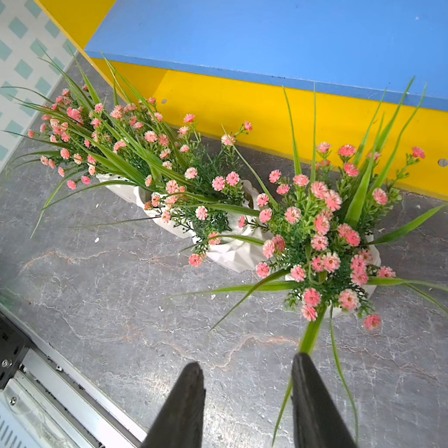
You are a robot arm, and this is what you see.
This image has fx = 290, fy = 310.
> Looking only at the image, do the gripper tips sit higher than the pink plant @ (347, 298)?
No.
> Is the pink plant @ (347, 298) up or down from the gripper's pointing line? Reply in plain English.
To aim directly at the pink plant @ (347, 298), the end effector must shift, in its own frame, down.
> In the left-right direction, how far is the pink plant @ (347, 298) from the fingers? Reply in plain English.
The horizontal offset in the image from the tool tip to the pink plant @ (347, 298) is 59mm right.
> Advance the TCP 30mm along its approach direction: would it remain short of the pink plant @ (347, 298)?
Yes.
